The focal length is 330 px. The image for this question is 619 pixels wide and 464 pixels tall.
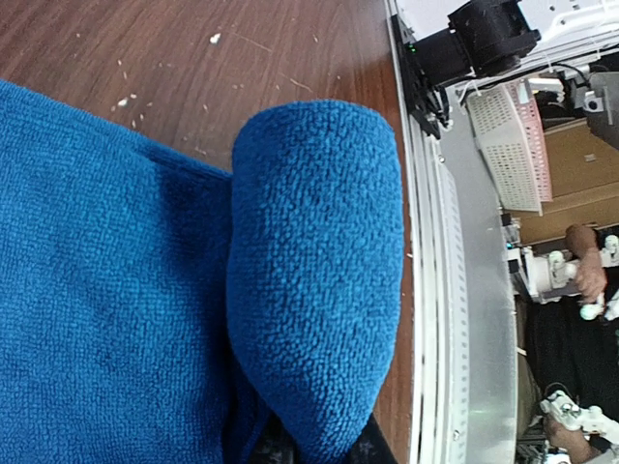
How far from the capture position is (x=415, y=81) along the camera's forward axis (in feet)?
1.022

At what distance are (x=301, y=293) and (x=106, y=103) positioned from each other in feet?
0.282

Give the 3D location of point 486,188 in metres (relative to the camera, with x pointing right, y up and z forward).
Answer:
(0.334, 0.107, 0.581)

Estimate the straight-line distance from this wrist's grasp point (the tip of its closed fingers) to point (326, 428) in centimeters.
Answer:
3.4

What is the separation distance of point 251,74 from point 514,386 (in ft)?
2.264

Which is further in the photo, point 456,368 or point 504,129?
point 504,129

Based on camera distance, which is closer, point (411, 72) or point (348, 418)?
point (348, 418)

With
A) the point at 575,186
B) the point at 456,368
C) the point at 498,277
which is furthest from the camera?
the point at 575,186

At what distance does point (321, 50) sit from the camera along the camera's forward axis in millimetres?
194

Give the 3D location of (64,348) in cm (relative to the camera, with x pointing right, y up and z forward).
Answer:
(-5.6, -2.4, 5.4)

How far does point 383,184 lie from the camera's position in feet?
0.230

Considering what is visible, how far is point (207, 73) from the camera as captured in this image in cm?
11.7

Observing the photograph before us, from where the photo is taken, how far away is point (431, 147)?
0.325 metres

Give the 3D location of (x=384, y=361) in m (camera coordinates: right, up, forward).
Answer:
(0.015, -0.027, 0.069)

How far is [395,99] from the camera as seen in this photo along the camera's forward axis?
0.921 feet

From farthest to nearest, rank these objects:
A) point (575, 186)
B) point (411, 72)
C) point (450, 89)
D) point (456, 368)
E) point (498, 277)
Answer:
point (575, 186) → point (450, 89) → point (498, 277) → point (411, 72) → point (456, 368)

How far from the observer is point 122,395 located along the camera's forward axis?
0.062 m

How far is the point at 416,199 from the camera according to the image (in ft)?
0.843

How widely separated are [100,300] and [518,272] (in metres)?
0.726

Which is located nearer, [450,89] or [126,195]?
[126,195]

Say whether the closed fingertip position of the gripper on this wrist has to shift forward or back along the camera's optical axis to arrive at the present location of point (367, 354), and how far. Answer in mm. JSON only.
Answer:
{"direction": "back", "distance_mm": 27}

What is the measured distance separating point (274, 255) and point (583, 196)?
9.057 feet

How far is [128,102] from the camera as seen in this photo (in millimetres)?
88

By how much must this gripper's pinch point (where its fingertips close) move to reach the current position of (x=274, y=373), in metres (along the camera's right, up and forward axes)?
(-0.010, 0.026, -0.030)

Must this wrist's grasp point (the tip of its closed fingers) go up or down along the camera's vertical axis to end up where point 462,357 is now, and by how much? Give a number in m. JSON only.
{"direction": "down", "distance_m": 0.057}

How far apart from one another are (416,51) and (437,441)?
15.63 inches

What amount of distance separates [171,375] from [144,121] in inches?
3.13
